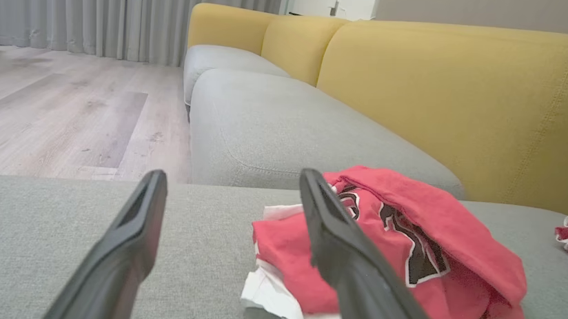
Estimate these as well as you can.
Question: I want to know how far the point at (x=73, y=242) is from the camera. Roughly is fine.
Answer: Approximately 28 centimetres.

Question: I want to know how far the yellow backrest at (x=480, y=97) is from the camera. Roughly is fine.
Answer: Approximately 86 centimetres.

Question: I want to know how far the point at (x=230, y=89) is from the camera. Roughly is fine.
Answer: Approximately 114 centimetres.

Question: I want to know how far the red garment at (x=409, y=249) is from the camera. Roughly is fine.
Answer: Approximately 27 centimetres.

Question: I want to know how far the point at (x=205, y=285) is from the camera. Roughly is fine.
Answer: Approximately 26 centimetres.

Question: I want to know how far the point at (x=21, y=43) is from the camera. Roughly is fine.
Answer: Approximately 287 centimetres.

